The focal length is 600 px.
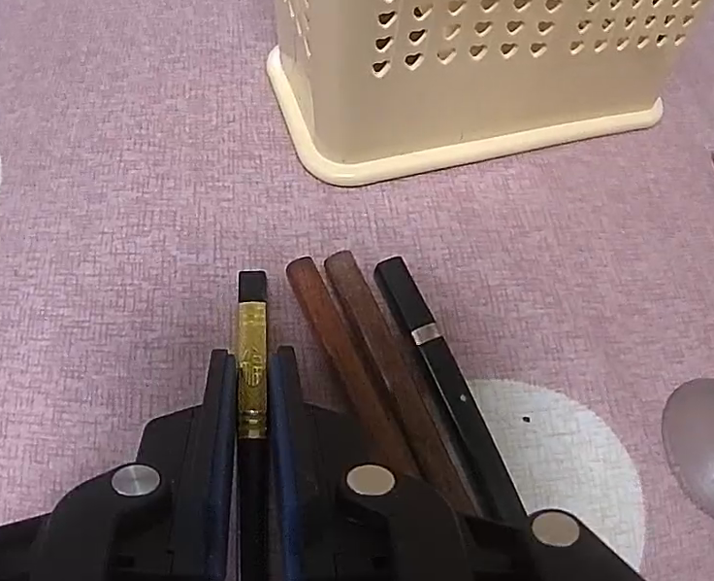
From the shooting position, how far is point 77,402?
0.123 metres

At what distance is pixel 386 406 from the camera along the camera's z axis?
12.6cm

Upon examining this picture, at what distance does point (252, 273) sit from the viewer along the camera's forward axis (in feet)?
0.459

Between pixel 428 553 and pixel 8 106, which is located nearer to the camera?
pixel 428 553

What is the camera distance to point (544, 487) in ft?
0.410

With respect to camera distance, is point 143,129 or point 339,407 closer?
point 339,407

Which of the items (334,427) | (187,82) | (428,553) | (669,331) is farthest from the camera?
(187,82)

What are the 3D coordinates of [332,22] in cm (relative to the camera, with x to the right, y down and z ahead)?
(-0.4, -5.6, 11.7)

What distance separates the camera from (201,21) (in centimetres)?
19.2

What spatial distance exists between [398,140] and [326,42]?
0.128 ft

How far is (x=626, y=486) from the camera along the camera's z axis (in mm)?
126

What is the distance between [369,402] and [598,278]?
0.241 feet

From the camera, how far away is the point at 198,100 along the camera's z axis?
0.172 meters

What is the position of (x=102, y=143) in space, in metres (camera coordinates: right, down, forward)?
(-0.075, -0.043, 0.161)

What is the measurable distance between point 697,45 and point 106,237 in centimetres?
24.9

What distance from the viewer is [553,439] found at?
0.131m

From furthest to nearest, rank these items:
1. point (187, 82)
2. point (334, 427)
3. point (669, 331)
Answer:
point (187, 82) > point (669, 331) > point (334, 427)

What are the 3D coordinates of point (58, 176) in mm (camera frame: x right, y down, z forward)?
(-85, -32, 153)

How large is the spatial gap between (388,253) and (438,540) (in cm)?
9.0

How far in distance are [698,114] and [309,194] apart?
0.506 ft

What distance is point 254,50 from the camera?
18.6 cm

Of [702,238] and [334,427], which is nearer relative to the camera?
[334,427]

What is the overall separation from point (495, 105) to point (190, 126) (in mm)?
88
